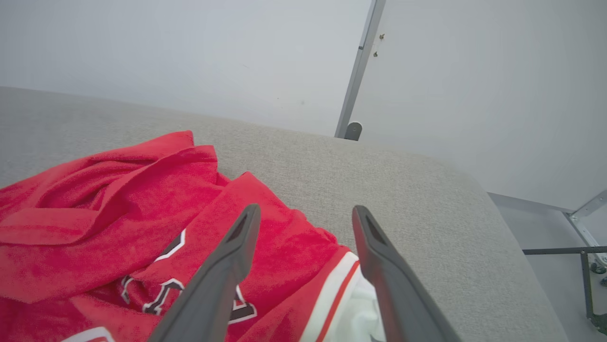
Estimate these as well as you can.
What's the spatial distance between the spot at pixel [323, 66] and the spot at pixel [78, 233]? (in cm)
51.8 cm
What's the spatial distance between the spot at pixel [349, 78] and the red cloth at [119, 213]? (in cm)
52.0 cm
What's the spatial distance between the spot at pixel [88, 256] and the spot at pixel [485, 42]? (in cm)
73.0 cm
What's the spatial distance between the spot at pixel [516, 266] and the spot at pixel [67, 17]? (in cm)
96.9 cm
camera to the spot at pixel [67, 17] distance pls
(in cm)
49.9 cm
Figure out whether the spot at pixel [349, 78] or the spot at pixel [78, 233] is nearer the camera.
the spot at pixel [78, 233]
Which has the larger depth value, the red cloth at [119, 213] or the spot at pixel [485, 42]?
the spot at pixel [485, 42]
